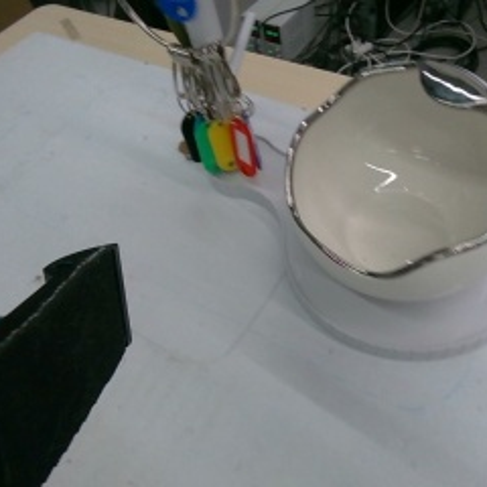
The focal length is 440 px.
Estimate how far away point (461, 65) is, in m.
1.392
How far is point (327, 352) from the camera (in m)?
0.274
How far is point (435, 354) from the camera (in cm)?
25.6
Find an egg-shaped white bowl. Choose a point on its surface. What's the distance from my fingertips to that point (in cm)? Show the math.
Where the fingertips would meet: at (322, 268), depth ≈ 11.2 cm
Egg-shaped white bowl: at (412, 167), depth ≈ 29.0 cm
Ahead = object depth - fingertip depth = 29.0 - 11.2 = 17.8 cm
Right of the fingertips ≈ 7.3 cm
Down from the fingertips ≈ -5.6 cm
Total distance = sqrt(ahead^2 + right^2 + down^2) = sqrt(17.8^2 + 7.3^2 + (-5.6)^2) = 20.0 cm
